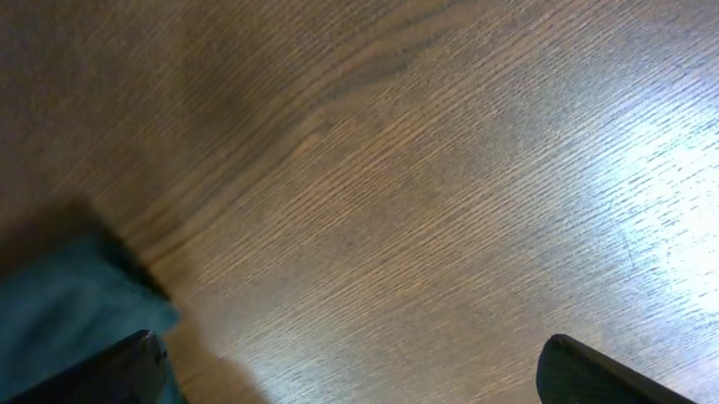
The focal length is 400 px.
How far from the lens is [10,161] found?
0.736 ft

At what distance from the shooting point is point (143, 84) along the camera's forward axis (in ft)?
0.66

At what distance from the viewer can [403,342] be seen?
0.23 meters

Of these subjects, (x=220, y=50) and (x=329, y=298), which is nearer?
(x=220, y=50)

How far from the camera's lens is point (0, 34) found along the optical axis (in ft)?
0.66

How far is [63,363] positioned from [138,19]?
0.23m

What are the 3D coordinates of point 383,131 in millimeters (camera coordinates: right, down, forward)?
(12, -34, 195)

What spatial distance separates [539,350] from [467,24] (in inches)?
6.91

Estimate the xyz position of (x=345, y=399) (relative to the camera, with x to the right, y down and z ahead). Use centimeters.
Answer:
(-0.9, 12.5, 25.2)

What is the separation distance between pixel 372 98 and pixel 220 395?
0.22 m

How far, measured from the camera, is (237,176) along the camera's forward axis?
21.0cm

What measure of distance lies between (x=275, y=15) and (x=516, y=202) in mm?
144

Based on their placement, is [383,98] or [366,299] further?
[366,299]

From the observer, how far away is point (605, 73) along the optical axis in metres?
0.17

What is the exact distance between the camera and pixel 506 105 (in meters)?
0.18

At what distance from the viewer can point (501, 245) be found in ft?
0.68

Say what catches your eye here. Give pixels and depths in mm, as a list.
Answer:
- black shirt (32, 319): 255 mm
